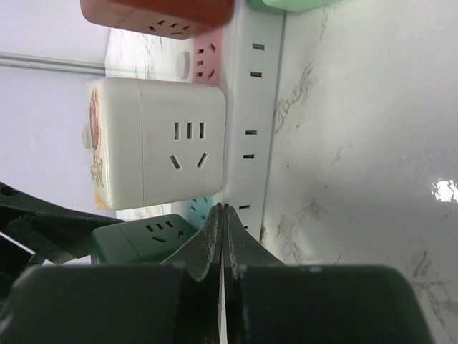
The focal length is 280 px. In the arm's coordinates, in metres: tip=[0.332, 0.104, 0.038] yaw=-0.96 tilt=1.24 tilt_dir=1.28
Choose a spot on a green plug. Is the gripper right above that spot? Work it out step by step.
Green plug: at (147, 240)
Going straight down, the gripper lands at: (258, 208)
Error right in the picture ≈ -0.024 m
Error up in the picture ≈ -0.016 m
Picture right, in the arm's axes = (cos(yaw), sin(yaw)) = (cos(-0.96), sin(-0.96)) = (0.574, -0.819)
Picture up, in the arm's axes = (-sin(yaw), cos(yaw)) = (0.819, 0.574)
Move = error right × picture right + error up × picture up = -0.024 × (0.574, -0.819) + (-0.016) × (0.819, 0.574) = (-0.027, 0.010) m
New position = tip + move = (0.332, 0.104) + (-0.027, 0.010) = (0.305, 0.114) m
Distance to move = √((-0.027)² + 0.010²) = 0.029 m
Lined up (within 0.02 m)? 0.029 ≥ 0.02, so no
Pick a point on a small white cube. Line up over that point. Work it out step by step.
Small white cube: at (156, 132)
Going straight down, the gripper lands at: (258, 208)
Error right in the picture ≈ 0.006 m (measured in the arm's xy plane; from this camera angle, the point appears left of the landing spot)
Error up in the picture ≈ 0.040 m
Picture right, in the arm's axes = (cos(yaw), sin(yaw)) = (cos(-0.96), sin(-0.96)) = (0.574, -0.819)
Picture up, in the arm's axes = (-sin(yaw), cos(yaw)) = (0.819, 0.574)
Move = error right × picture right + error up × picture up = 0.006 × (0.574, -0.819) + 0.040 × (0.819, 0.574) = (0.036, 0.018) m
New position = tip + move = (0.332, 0.104) + (0.036, 0.018) = (0.368, 0.122) m
Distance to move = √(0.036² + 0.018²) = 0.040 m
Lined up before moving (within 0.02 m)? 0.040 ≥ 0.02, so no
